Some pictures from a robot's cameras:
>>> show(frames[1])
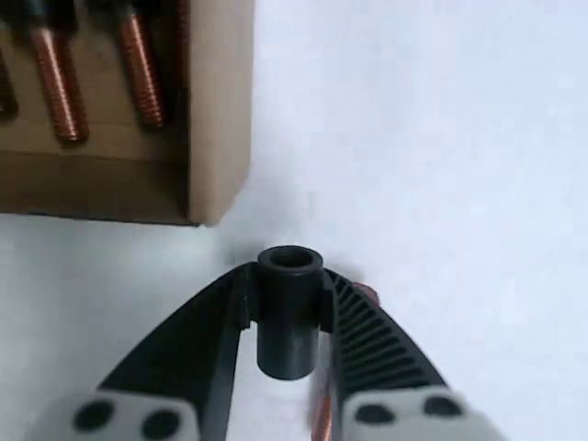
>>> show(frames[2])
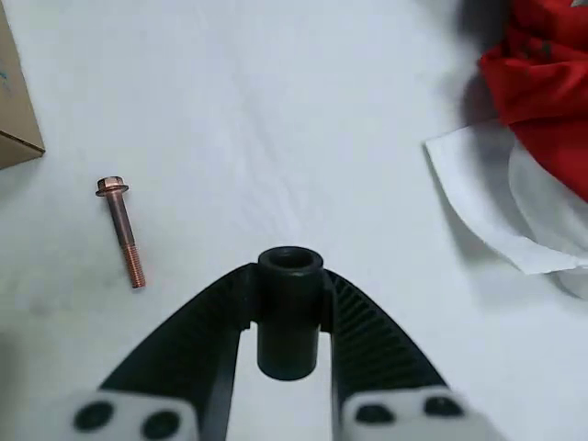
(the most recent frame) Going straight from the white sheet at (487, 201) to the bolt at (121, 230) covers 246 mm.
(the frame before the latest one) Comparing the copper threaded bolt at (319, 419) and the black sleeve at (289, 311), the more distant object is the copper threaded bolt.
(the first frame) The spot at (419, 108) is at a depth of 125 mm.
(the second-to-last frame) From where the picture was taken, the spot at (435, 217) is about 139 mm away.
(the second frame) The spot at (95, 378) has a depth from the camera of 270 mm.
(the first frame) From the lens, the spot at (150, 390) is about 80 mm away.
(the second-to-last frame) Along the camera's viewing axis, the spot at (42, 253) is 147 mm out.
